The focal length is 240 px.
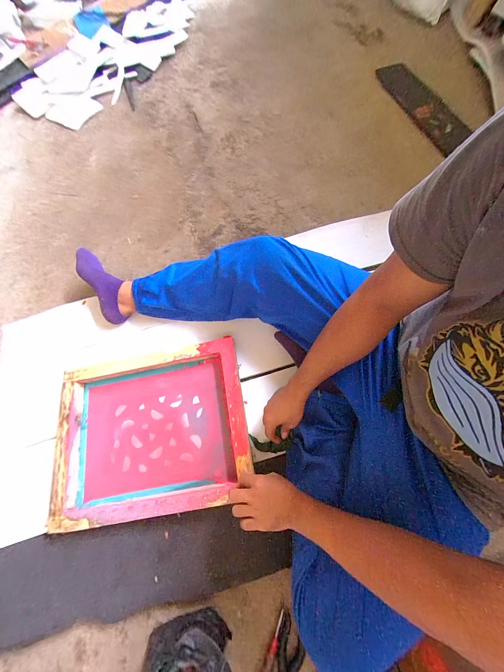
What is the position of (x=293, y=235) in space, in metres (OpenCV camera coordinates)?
(0.129, -0.308, 0.749)

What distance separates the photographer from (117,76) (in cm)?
101.3

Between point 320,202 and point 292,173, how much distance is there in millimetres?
142

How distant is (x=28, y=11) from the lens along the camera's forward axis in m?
1.152

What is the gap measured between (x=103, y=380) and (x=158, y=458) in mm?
263

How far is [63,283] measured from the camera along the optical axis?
0.782 m

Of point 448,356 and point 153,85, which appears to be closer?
point 448,356

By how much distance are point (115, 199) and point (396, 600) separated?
3.887 ft

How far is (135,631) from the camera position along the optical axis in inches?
20.09

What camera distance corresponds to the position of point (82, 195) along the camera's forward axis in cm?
88.4

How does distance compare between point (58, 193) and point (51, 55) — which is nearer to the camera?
point (58, 193)

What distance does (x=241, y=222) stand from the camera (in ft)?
2.666

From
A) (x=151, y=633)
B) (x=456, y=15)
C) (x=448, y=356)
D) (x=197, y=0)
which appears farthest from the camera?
(x=197, y=0)

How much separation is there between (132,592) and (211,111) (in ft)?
4.878

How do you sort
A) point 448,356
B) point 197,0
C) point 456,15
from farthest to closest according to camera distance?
point 197,0 > point 456,15 > point 448,356

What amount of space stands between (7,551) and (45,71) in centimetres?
167.7

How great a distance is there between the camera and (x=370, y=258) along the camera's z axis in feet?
2.396

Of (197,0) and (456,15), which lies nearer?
(456,15)

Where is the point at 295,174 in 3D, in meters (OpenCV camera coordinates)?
(0.146, -0.542, 0.818)

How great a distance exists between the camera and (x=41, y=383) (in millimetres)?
682

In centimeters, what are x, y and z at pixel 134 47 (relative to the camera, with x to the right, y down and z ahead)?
(-45.8, -112.6, 95.0)

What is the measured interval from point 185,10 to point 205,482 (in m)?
1.802

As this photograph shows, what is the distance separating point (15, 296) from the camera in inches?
30.93
